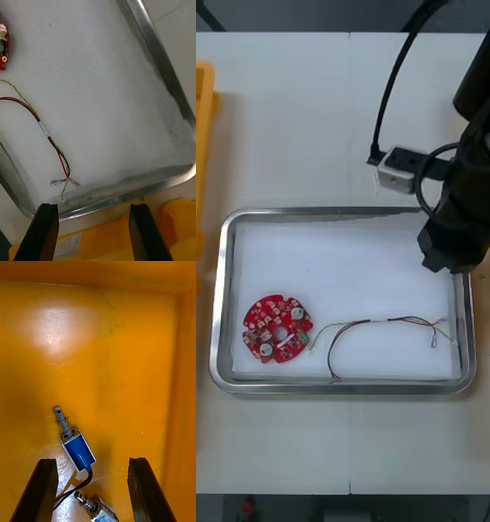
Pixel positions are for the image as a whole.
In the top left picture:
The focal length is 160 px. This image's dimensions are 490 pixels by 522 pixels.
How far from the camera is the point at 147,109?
186mm

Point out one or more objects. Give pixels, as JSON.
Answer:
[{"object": "round red circuit board", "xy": [3, 45]}]

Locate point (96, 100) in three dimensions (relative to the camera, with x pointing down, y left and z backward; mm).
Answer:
(-35, -2, -194)

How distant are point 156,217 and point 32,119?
22.3 cm

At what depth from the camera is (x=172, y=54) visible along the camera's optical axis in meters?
0.17

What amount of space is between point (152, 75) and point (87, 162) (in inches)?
5.25

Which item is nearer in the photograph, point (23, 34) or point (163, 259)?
point (163, 259)

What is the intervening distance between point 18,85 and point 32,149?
0.292 ft

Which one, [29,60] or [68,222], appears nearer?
[29,60]

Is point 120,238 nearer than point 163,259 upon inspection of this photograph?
No

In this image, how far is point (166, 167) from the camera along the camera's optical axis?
18.8 cm

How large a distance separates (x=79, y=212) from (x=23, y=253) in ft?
0.51

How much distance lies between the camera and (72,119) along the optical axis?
0.21 m

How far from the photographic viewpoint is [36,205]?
243 millimetres

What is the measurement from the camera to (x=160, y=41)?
0.14m

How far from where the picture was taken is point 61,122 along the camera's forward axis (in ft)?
0.69

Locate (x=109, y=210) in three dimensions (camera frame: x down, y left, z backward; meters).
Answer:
(0.122, -0.022, -0.244)

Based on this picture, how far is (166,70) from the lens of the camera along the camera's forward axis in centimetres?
14.9
